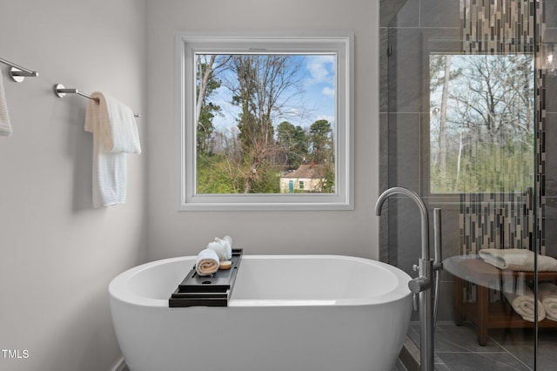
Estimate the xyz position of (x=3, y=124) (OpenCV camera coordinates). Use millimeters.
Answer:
(-738, -164, 898)

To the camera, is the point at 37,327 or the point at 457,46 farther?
the point at 457,46

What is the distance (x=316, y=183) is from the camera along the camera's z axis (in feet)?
8.29

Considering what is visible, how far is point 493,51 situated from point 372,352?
1304 millimetres

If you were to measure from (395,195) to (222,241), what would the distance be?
116 centimetres

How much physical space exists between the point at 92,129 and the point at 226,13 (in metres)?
1.34

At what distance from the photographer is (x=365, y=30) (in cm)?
237

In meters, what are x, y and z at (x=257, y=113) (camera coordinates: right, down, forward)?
(-0.16, -0.54, 2.52)

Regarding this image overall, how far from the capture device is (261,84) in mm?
2523

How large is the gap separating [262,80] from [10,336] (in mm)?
2055

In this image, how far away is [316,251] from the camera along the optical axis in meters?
2.39

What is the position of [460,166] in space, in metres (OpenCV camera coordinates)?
(0.83, -0.08, 1.52)

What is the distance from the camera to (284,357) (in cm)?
140

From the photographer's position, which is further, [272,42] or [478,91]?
[272,42]

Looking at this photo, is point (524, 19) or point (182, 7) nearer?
point (524, 19)

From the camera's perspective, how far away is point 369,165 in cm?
240

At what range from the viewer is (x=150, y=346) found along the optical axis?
1394 mm

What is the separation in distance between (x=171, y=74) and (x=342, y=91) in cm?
123

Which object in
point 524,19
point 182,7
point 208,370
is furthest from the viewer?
point 182,7

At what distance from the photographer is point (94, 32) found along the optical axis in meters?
1.68

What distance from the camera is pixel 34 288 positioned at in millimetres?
1249

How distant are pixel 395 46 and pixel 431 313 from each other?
1666 millimetres

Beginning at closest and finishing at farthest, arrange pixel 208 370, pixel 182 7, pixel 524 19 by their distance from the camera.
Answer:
pixel 524 19 → pixel 208 370 → pixel 182 7
